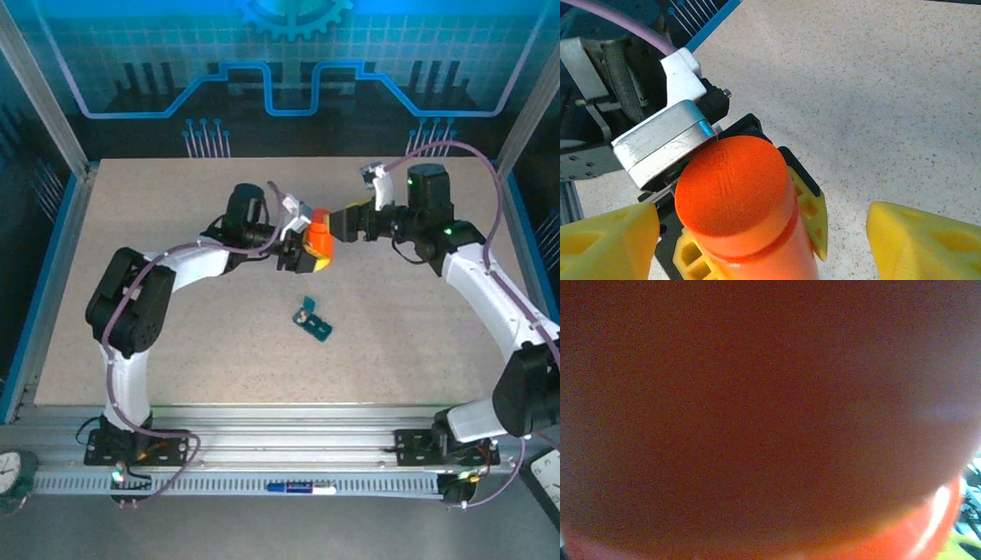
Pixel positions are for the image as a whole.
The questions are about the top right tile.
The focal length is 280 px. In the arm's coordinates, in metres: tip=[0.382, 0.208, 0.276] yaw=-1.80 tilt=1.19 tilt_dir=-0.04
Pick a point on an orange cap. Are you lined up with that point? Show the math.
Orange cap: at (732, 185)
Spot straight below the gripper: (762, 216)
Gap right in the image ≈ -0.010 m
Gap up in the image ≈ 0.011 m
Image right, in the arm's axes = (cos(yaw), sin(yaw)) = (cos(-1.80), sin(-1.80)) = (-0.227, -0.974)
Image up, in the arm's axes = (-sin(yaw), cos(yaw)) = (0.974, -0.227)
Move = gap right × image right + gap up × image up = -0.010 × (-0.227, -0.974) + 0.011 × (0.974, -0.227) = (0.013, 0.007) m
New position = tip + move = (0.382, 0.208) + (0.013, 0.007) = (0.395, 0.215) m
Length of the move = √(0.013² + 0.007²) = 0.015 m
Lined up (within 0.02 m)? 0.015 < 0.02, so yes
